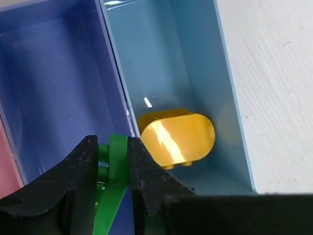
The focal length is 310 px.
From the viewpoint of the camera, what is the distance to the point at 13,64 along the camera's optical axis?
229 mm

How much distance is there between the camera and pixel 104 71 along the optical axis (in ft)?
0.718

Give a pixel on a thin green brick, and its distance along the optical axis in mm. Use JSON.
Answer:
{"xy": [107, 212], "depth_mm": 150}

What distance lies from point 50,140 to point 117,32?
10.5 centimetres

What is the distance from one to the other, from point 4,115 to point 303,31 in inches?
10.94

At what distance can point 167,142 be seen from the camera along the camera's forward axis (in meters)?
0.242

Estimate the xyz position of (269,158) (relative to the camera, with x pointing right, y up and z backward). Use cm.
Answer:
(11.0, -4.0, -31.6)

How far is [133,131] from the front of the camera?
0.196 metres

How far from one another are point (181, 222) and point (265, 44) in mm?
292

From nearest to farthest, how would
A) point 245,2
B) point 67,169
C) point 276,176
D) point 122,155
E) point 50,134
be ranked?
point 67,169
point 122,155
point 50,134
point 245,2
point 276,176

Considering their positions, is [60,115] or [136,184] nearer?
[136,184]

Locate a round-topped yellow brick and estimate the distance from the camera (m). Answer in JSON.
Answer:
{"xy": [176, 136], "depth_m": 0.244}

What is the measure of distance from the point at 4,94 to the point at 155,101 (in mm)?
125

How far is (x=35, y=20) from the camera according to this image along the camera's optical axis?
0.213 metres

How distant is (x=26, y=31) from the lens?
228 millimetres

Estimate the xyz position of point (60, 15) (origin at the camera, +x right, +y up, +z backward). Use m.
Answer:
(-0.071, 0.076, -0.222)

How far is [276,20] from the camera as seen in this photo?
0.975 ft

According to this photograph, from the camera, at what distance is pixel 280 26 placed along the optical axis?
0.299m

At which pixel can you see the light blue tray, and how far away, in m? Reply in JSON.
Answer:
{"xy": [184, 42], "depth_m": 0.257}

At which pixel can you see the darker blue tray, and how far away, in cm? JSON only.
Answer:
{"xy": [55, 66], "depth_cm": 23.9}

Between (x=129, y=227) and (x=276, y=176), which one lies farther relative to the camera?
(x=276, y=176)
